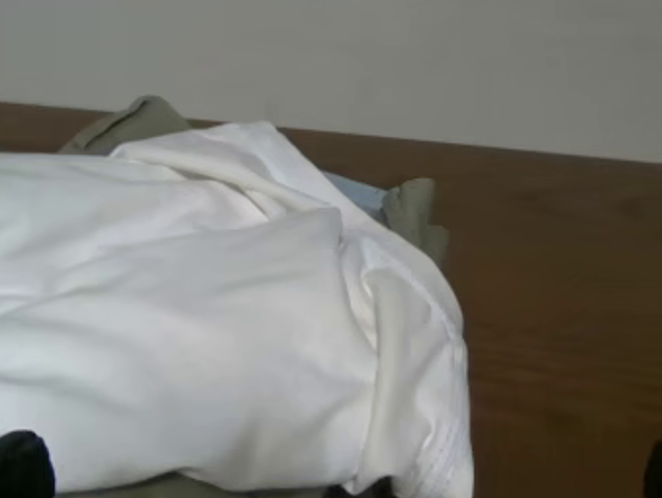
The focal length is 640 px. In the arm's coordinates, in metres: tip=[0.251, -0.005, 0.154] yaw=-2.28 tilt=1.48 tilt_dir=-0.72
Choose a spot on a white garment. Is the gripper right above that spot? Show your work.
White garment: pixel (149, 304)
Going straight down, the gripper lands: below the picture
Error right in the picture ≈ -0.061 m
Error up in the picture ≈ 0.107 m
Picture right, in the arm's axes = (cos(yaw), sin(yaw)) = (cos(-2.28), sin(-2.28)) = (-0.651, -0.759)
Picture up, in the arm's axes = (-sin(yaw), cos(yaw)) = (0.759, -0.651)
Move = error right · picture right + error up · picture up = -0.061 · (-0.651, -0.759) + 0.107 · (0.759, -0.651) = (0.121, -0.023) m
New position = tip + move = (0.251, -0.005) + (0.121, -0.023) = (0.372, -0.028) m
Distance to move = √(0.121² + (-0.023)²) = 0.123 m
Lined up (within 0.02 m)? 0.123 ≥ 0.02, so no
